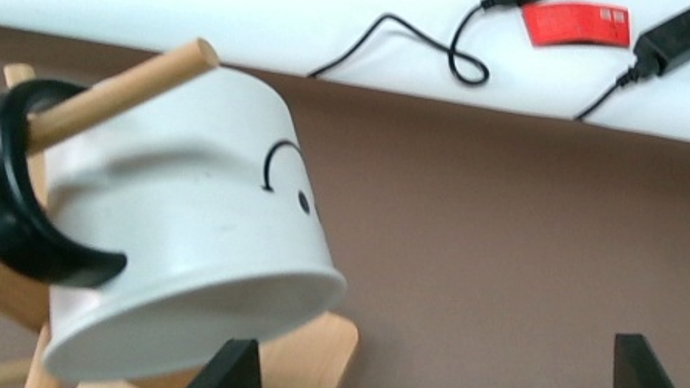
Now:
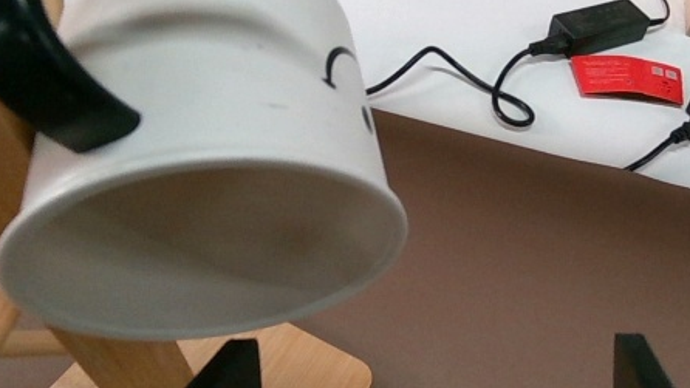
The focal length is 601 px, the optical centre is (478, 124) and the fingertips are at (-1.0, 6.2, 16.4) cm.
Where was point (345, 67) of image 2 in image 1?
[282, 161]
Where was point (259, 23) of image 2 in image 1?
[204, 153]
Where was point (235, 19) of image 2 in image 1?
[185, 153]
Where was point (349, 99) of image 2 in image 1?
[286, 197]
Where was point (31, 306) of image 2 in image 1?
[72, 377]
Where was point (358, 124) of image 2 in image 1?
[295, 216]
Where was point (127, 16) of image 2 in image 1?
[101, 161]
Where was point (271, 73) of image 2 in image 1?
[220, 198]
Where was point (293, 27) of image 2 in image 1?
[233, 146]
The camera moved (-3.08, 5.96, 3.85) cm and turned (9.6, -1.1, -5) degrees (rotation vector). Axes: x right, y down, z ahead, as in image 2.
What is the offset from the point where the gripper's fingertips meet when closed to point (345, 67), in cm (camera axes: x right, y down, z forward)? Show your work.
In image 1: (282, 161)
Lens distortion: small
With the camera's turn undone = (282, 161) rotated by (-9.6, 1.1, 5) degrees = (284, 246)
Disparity in y = 246 - 67 = 179 px
Pixels from centre = 246 - 124 = 122 px
Depth = (focal length · move down - pixels from centre · move ahead) / disparity = (601 · 5.96 - 122 · 3.85) / 179 = (3581.96 - 469.7) / 179 = 3112.26 / 179 = 17.4 cm
Right of the camera = (x - centre x) · depth / focal length = (345 - 478) · 17.4 / 601 = -3.9 cm
Down from the camera = (y - centre y) · depth / focal length = (67 - 124) · 17.4 / 601 = -1.7 cm
From the fingertips = (right, down, depth) - fingertips = (-3.9, -1.7, 17.4) - (-1.0, 6.2, 16.4) = (-2.9, -7.9, 1.0) cm
Between the fingers? no
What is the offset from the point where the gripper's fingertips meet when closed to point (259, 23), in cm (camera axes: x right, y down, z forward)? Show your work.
In image 1: (204, 153)
Lens distortion: small
With the camera's turn undone = (204, 153) rotated by (-9.6, 1.1, 5) degrees = (207, 231)
Disparity in y = 231 - 23 = 208 px
Pixels from centre = 231 - 124 = 107 px
Depth = (focal length · move down - pixels from centre · move ahead) / disparity = (601 · 5.96 - 107 · 3.85) / 208 = (3581.96 - 411.95) / 208 = 3170.01 / 208 = 15.2 cm
Right of the camera = (x - centre x) · depth / focal length = (259 - 478) · 15.2 / 601 = -5.5 cm
Down from the camera = (y - centre y) · depth / focal length = (23 - 124) · 15.2 / 601 = -2.6 cm
From the fingertips = (right, down, depth) - fingertips = (-5.5, -2.6, 15.2) - (-1.0, 6.2, 16.4) = (-4.5, -8.8, -1.2) cm
Between the fingers? no
